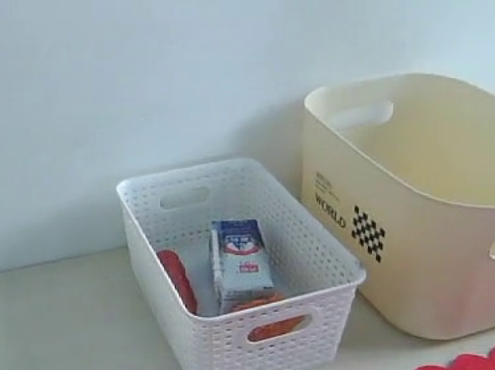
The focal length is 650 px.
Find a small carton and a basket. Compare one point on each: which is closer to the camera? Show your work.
Small carton: at (238, 254), depth ≈ 57.8 cm
Basket: at (171, 208), depth ≈ 64.0 cm
Depths: 57.8 < 64.0
Answer: small carton
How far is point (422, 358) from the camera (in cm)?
53.9
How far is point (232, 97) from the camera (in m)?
0.612
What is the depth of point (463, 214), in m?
0.467
